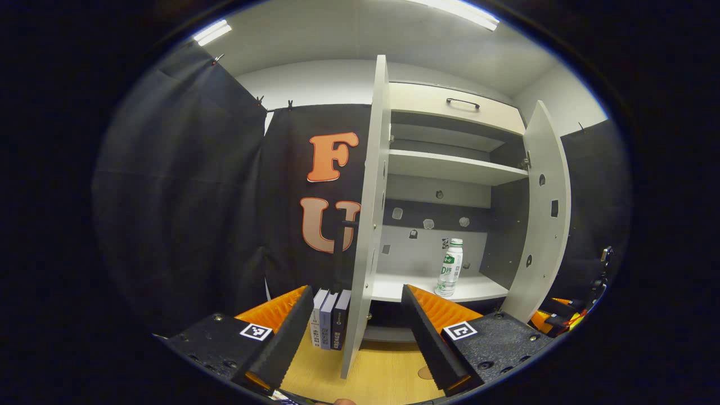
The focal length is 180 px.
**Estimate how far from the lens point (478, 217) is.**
65.9 centimetres

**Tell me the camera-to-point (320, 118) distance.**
98.8 centimetres

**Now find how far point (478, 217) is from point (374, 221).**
65.7 centimetres

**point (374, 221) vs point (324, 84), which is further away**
point (324, 84)

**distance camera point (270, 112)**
104.2 centimetres

